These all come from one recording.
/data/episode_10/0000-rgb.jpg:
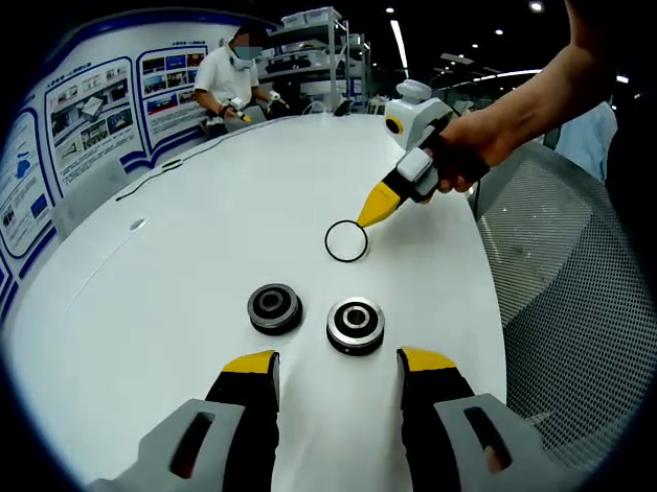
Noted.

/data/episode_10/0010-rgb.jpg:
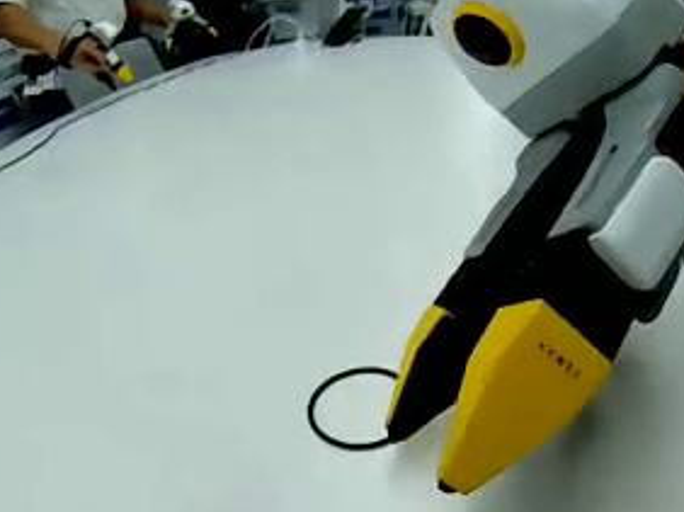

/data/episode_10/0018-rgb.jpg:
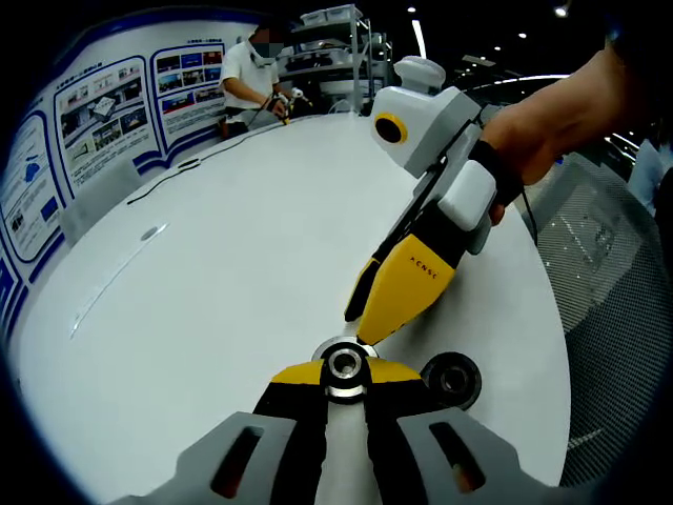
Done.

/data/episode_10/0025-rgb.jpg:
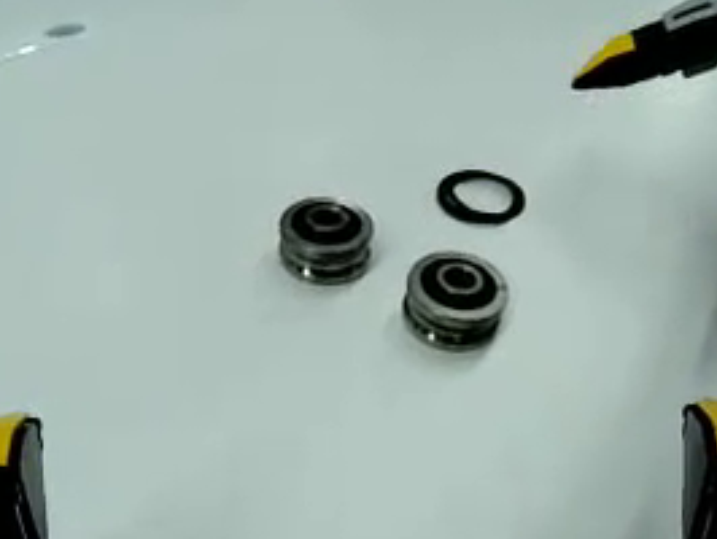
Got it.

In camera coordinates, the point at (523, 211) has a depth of 30.3 cm.
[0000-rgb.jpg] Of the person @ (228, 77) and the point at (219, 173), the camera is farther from the person @ (228, 77).
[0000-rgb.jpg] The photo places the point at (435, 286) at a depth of 19.0 cm.
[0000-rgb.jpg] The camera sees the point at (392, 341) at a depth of 15.3 cm.
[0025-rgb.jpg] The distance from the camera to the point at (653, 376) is 21.6 cm.
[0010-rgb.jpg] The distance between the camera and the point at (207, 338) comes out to 24.8 cm.
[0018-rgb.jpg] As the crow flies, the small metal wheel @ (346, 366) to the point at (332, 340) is 1.9 cm.
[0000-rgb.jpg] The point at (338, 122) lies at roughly 100.2 cm from the camera.
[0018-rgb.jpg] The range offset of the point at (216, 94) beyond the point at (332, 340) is 150.9 cm.
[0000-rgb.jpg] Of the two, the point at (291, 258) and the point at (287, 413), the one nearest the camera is the point at (287, 413).
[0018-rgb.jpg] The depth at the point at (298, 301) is 18.0 cm.
